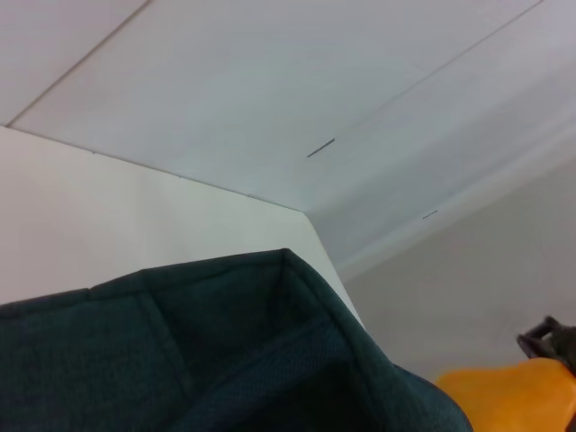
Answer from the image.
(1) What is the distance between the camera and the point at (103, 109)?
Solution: 45.2 centimetres
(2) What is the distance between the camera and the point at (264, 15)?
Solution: 42.5 centimetres
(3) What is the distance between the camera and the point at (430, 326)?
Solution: 150.4 centimetres
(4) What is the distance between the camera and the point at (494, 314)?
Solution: 144.7 centimetres
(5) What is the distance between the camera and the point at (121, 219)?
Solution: 48.9 centimetres
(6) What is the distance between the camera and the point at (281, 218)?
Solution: 83.2 centimetres
